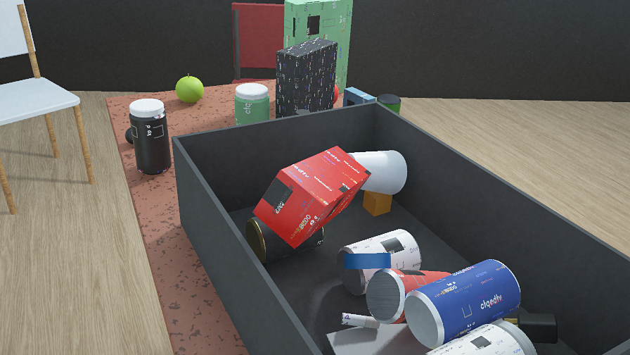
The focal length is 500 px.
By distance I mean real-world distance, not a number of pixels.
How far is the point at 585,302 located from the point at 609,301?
3.4 centimetres

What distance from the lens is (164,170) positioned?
3.344 feet

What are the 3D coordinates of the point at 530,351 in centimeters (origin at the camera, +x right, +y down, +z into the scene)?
(22.0, 17.7, 50.7)

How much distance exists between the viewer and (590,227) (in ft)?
7.975

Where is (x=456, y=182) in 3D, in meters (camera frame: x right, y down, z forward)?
(0.230, 0.009, 0.807)

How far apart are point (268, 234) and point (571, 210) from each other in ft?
7.452

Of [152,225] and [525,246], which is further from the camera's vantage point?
[152,225]

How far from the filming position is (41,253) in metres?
2.071

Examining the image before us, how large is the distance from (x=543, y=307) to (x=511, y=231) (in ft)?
0.372

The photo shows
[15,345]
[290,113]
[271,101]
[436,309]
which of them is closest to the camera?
[436,309]

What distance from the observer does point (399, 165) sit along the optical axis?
34.37 inches

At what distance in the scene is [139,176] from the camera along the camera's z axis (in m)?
1.009

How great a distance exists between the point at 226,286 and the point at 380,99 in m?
0.573

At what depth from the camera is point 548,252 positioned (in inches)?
26.61

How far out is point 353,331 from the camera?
0.654 m

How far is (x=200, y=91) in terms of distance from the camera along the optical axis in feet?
4.340

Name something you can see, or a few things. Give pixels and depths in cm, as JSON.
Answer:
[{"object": "can", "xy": [384, 243], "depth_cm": 73.5}, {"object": "jar", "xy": [150, 136], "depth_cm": 96.6}, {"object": "box", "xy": [310, 194], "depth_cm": 59.2}, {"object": "charger", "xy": [537, 327], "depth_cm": 63.4}]

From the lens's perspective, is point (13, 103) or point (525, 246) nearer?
point (525, 246)
